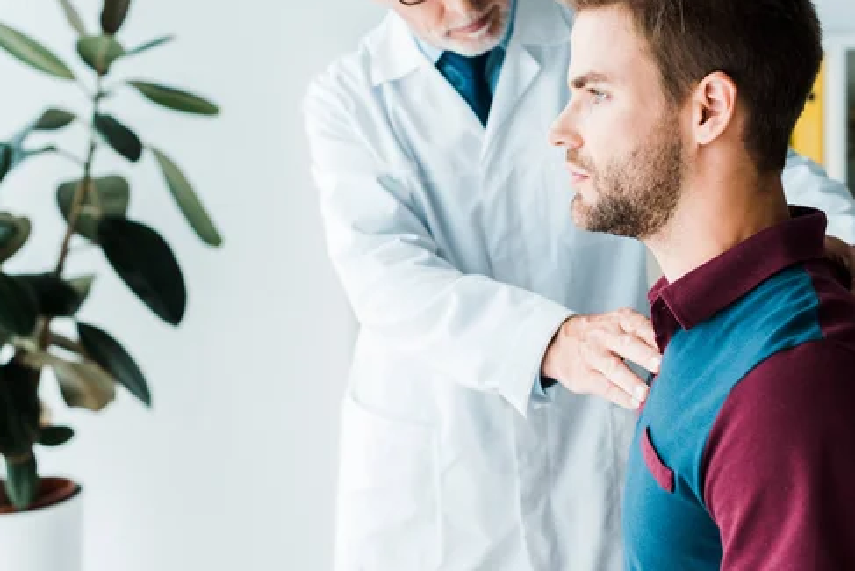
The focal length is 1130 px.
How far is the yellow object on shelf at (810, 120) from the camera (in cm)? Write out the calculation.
Endpoints: (821, 65), (820, 164)
True size ≈ 21.9 cm
Size in pixels = √((821 − 820)² + (164 − 65)²) = 99 px
Depth = focal length × true size ÷ size in pixels = 1130 × 21.9 ÷ 99 = 250.0 cm
